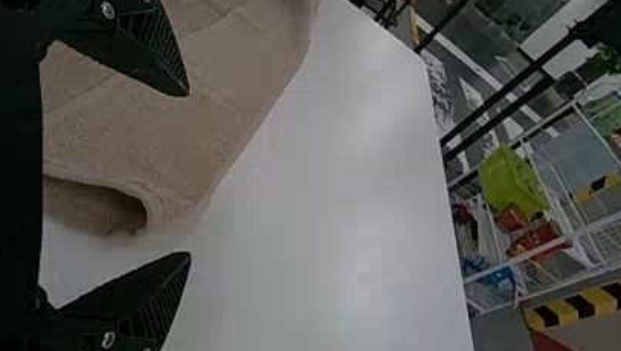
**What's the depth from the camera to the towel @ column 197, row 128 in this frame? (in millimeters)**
353 mm

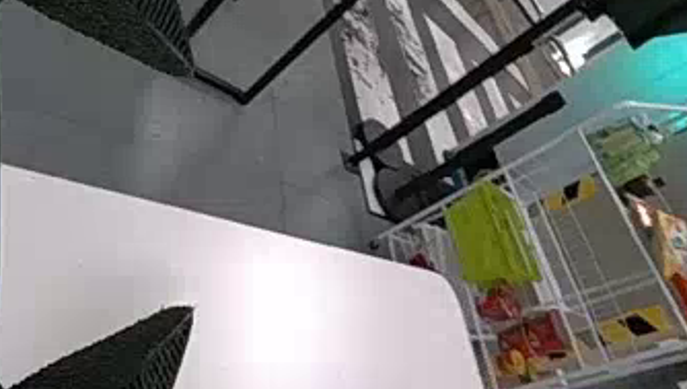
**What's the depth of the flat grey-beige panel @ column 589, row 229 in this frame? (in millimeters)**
1957 mm

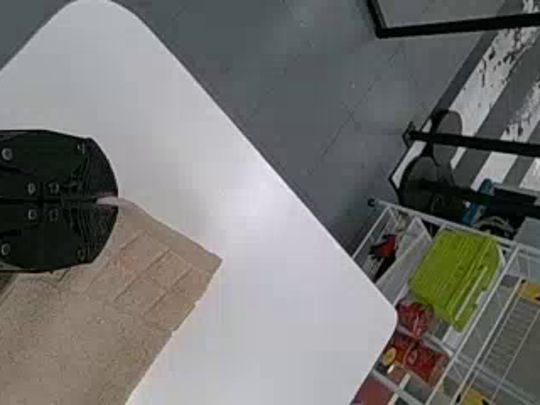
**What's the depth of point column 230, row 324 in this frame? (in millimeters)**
360 mm

